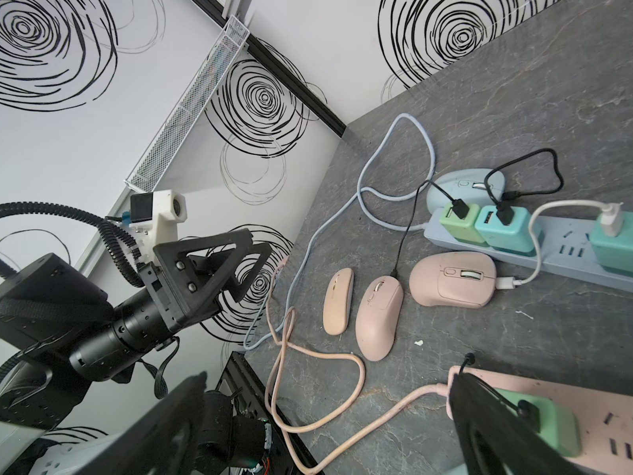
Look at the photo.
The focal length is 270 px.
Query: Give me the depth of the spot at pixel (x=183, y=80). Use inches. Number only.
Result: 26.5
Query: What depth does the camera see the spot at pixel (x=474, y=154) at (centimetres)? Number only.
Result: 38.1
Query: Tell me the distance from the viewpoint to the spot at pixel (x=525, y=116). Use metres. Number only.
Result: 0.340
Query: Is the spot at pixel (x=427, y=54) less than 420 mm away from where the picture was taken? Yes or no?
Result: No
